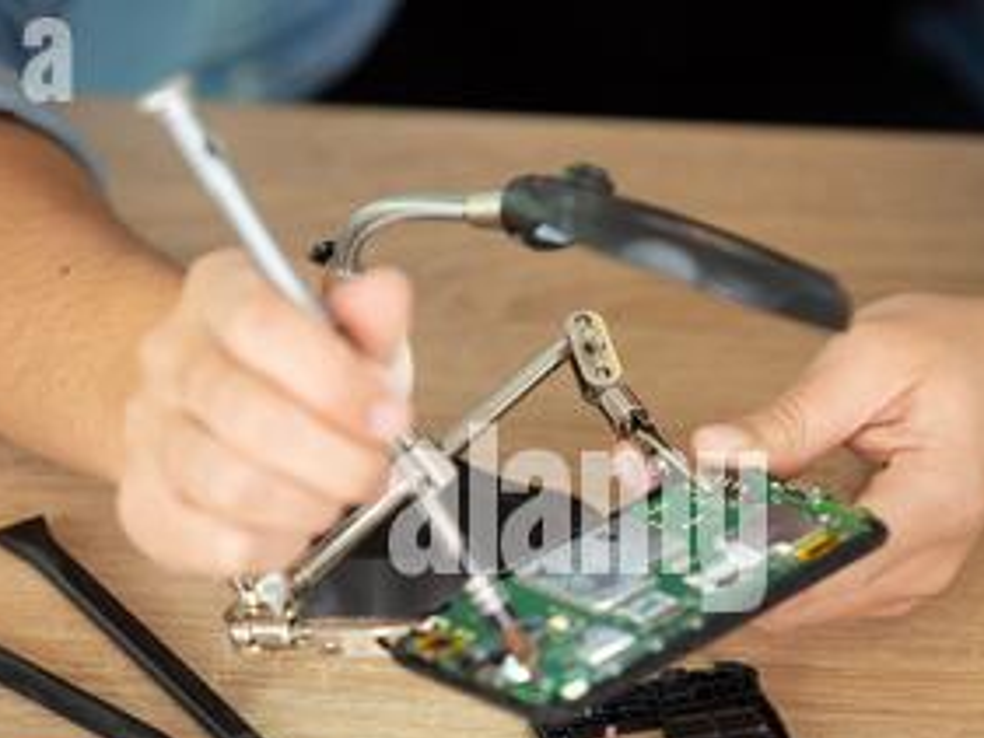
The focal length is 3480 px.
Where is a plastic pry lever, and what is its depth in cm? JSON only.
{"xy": [159, 662], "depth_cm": 86.9}
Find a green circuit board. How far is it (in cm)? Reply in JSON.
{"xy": [642, 592], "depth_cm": 80.1}
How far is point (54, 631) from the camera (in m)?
0.887
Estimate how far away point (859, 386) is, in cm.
88.8
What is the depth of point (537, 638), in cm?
78.6
